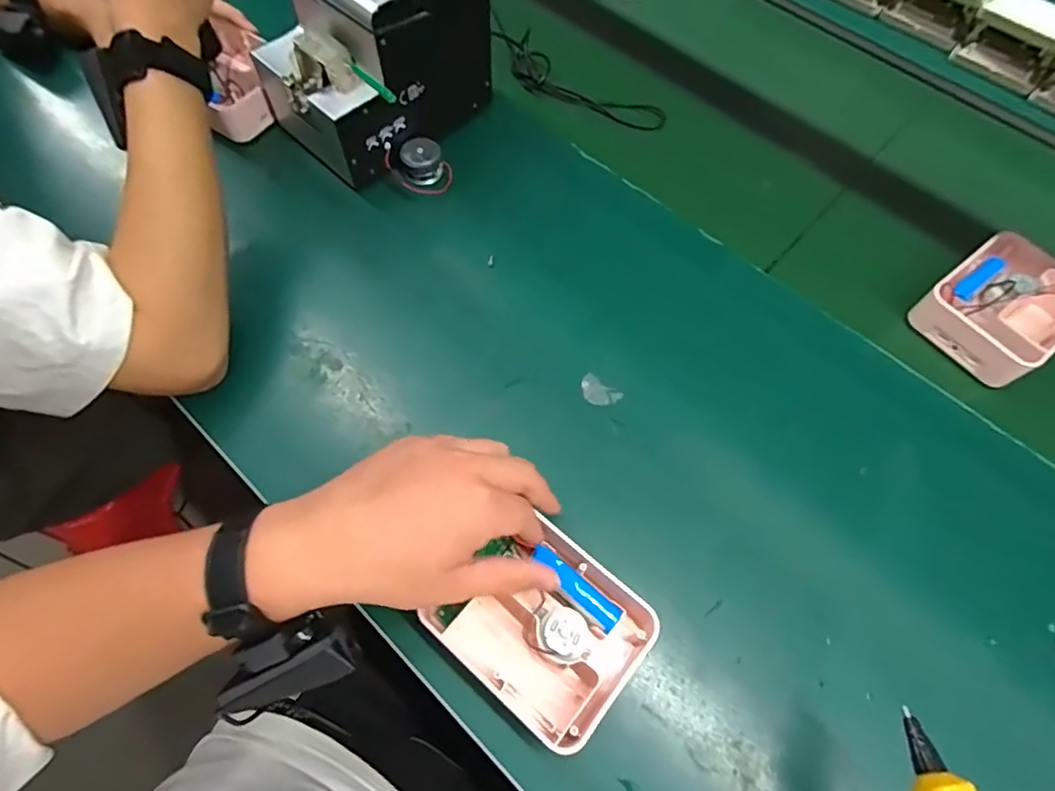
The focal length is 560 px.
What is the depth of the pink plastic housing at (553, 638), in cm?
35.6
